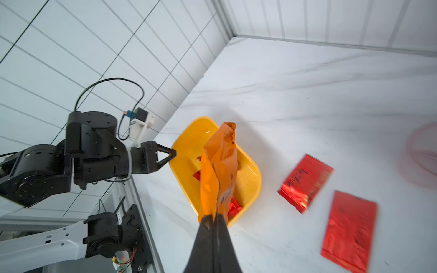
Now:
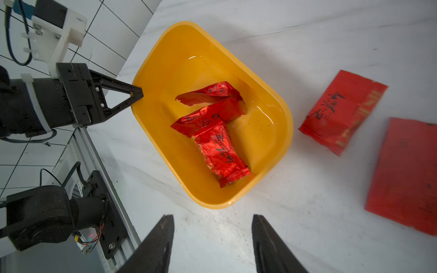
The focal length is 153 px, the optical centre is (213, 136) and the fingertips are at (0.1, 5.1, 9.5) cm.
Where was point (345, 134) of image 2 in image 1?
[306, 199]
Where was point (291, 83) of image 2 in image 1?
[274, 158]
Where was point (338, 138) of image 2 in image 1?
[301, 201]
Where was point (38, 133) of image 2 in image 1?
[124, 177]
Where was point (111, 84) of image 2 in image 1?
[161, 149]
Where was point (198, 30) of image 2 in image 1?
[212, 122]
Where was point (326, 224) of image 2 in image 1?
[296, 264]
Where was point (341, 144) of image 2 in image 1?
[304, 205]
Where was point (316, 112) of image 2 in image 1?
[288, 181]
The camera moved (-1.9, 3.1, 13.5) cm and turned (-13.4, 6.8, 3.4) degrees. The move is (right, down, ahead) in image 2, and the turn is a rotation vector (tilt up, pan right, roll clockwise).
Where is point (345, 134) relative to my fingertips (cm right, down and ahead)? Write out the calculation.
Same point in image 1: (306, 199)
Lens distortion: small
With the camera's turn undone = (306, 199) rotated by (13.4, -6.8, -3.4) degrees = (280, 153)
Shift in x = 280 - 345 = -65 px
Pixels from centre = 280 - 213 = 67 px
Depth = (focal length * move right - pixels from centre * move ahead) / shift = (153 * (-1.9) - 67 * 13.5) / (-65) = (-290.7 - 904.5) / (-65) = -1195.2 / (-65) = 18.4 cm
Right of the camera = (x - centre x) * depth / focal length = (345 - 213) * 18.4 / 153 = 15.9 cm
Down from the camera = (y - centre y) * depth / focal length = (134 - 136) * 18.4 / 153 = -0.2 cm
From the fingertips = (right, down, depth) - fingertips = (15.9, -0.2, 18.4) - (0.1, 5.1, 9.5) = (15.8, -5.3, 8.9) cm
If I closed now, would that point be between the fingertips? no
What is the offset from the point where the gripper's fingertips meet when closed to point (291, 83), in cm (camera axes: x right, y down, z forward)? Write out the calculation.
Same point in image 1: (274, 158)
Lens distortion: small, but non-square pixels can throw off triangulation
Depth by eye: about 23.9 cm
Right of the camera: about 12.2 cm
Down from the camera: about -7.7 cm
From the fingertips = (right, down, depth) - fingertips = (12.2, -7.7, 23.9) - (0.1, 5.1, 9.5) = (12.1, -12.8, 14.4) cm
If I closed now, would that point be between the fingertips? no
